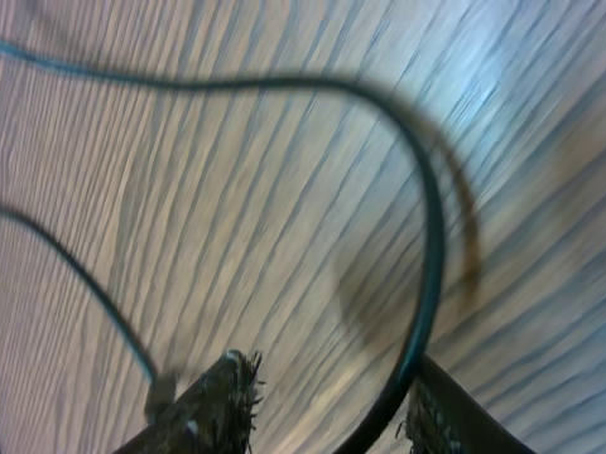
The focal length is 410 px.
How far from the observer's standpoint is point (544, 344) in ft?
0.357

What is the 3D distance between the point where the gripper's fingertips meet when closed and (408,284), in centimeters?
4.4

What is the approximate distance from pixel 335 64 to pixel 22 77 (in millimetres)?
170

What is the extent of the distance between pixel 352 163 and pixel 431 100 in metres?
0.030

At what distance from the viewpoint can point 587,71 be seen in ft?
0.299

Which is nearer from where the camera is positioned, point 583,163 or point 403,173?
point 583,163

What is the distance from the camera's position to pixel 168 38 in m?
0.156

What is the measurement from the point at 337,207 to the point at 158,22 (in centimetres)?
9.9

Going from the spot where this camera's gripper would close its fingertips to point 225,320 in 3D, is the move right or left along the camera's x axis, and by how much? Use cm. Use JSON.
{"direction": "left", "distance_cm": 3.9}

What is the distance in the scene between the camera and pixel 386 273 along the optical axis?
129 millimetres

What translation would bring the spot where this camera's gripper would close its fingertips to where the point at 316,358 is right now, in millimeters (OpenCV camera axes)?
(-2, 14, 57)

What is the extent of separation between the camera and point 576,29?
0.298 ft

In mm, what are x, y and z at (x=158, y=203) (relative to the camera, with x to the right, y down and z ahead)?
(-60, -10, 177)

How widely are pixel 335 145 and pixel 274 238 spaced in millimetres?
42

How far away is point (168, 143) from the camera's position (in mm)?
167

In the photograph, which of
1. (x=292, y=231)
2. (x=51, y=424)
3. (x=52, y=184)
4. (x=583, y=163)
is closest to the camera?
(x=583, y=163)

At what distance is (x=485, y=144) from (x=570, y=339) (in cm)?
5.8

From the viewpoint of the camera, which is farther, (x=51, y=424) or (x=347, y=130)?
(x=51, y=424)

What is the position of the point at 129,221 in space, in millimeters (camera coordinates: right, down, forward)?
(-77, -3, 190)

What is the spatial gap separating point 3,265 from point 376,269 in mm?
241

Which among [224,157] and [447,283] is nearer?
[447,283]

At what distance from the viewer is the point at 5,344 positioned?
0.924 ft

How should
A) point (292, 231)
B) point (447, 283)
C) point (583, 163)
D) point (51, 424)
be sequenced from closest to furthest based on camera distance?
point (583, 163), point (447, 283), point (292, 231), point (51, 424)

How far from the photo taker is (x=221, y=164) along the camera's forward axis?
0.155 metres

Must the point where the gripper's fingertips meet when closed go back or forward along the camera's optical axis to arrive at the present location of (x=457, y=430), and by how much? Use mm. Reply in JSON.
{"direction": "back", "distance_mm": 35}

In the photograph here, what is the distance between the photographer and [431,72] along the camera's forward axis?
0.110 meters

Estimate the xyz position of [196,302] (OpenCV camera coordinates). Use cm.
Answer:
(-4.5, 3.2, 17.8)
